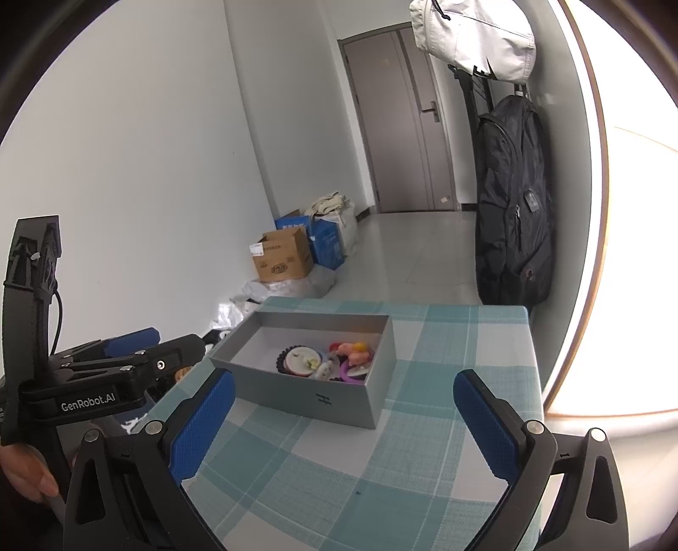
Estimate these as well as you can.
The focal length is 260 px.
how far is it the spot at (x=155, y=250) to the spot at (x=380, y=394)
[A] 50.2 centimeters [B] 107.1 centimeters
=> [B]
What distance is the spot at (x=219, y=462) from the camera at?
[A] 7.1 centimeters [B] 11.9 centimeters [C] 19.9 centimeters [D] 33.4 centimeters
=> [C]
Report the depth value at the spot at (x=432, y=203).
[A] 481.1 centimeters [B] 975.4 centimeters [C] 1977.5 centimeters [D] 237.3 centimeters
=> [D]
